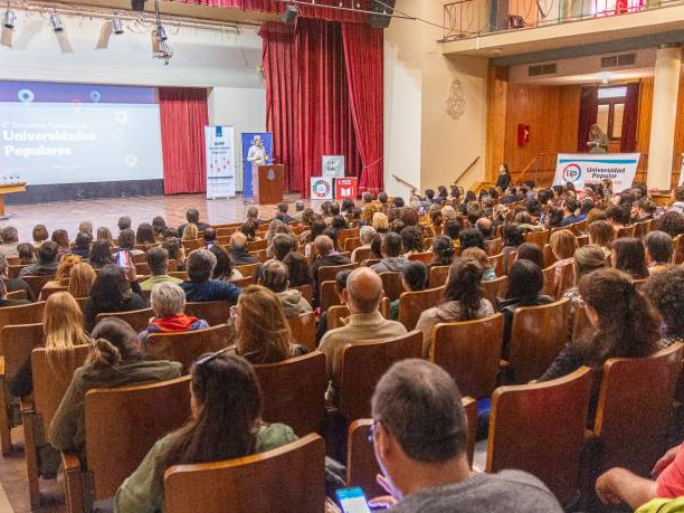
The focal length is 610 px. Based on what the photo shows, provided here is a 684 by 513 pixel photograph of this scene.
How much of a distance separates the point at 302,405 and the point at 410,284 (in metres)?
1.42

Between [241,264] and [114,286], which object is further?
[241,264]

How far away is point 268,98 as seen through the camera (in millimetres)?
14014

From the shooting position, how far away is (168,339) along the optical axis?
2792 millimetres

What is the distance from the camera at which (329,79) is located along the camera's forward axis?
14794 millimetres

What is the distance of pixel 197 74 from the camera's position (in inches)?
587

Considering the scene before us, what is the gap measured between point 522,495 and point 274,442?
81cm

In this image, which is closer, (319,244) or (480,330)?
(480,330)

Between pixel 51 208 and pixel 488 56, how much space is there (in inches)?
409

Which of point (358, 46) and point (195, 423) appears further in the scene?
point (358, 46)

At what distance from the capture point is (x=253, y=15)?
1374cm

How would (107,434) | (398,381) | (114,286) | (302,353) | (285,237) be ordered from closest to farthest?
(398,381)
(107,434)
(302,353)
(114,286)
(285,237)

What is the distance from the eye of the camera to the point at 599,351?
238 centimetres

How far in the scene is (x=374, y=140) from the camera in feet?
48.1

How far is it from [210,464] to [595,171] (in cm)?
1178

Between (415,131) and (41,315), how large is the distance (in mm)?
11011

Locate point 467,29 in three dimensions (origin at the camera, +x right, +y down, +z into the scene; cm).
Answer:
(280, -507, 1375)

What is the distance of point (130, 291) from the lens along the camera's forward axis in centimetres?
362

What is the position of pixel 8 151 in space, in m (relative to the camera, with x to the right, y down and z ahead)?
(-7.35, -2.31, 13.15)

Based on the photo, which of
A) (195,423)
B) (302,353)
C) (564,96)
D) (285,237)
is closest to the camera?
(195,423)

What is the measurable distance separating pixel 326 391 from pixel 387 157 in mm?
12328

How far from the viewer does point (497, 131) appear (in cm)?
1460

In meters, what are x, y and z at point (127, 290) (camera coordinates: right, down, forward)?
(-1.27, 0.20, 3.58)
